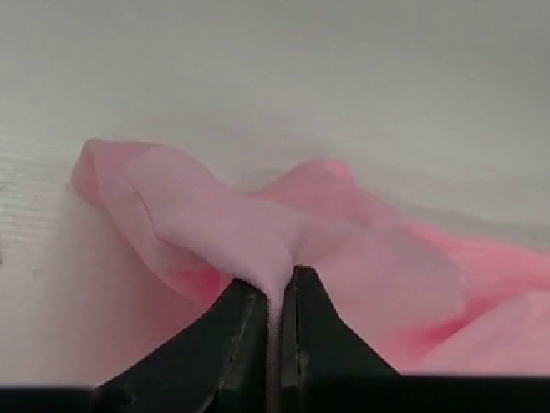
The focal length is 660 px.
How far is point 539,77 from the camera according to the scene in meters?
0.477

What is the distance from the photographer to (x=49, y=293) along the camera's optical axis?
30.3cm

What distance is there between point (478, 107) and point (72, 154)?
0.891 feet

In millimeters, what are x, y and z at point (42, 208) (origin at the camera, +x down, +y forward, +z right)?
(1, 311, -109)

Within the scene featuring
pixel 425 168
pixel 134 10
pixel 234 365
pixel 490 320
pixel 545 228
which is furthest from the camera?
pixel 545 228

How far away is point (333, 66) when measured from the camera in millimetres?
401

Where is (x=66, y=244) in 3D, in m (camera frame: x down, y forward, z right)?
(0.018, 0.312, -0.098)

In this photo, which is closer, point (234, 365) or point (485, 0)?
point (234, 365)

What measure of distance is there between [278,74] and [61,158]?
0.440 ft

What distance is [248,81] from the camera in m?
0.373

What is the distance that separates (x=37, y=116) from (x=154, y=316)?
112 mm

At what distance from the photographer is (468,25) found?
45.9 cm

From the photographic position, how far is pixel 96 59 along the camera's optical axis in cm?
33.9

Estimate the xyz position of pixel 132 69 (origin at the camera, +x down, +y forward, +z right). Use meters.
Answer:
(-0.072, 0.346, -0.074)

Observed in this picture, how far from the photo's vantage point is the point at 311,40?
0.399 metres

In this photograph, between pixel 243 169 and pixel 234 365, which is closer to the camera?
pixel 234 365

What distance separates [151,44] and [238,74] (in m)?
0.051

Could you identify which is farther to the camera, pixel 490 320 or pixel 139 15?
pixel 139 15

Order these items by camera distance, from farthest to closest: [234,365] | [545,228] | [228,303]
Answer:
[545,228] → [228,303] → [234,365]

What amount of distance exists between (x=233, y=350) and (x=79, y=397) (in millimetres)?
59

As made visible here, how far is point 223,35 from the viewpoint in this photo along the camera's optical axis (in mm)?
374

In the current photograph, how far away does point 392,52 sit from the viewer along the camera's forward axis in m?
0.423

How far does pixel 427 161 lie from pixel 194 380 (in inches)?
13.86
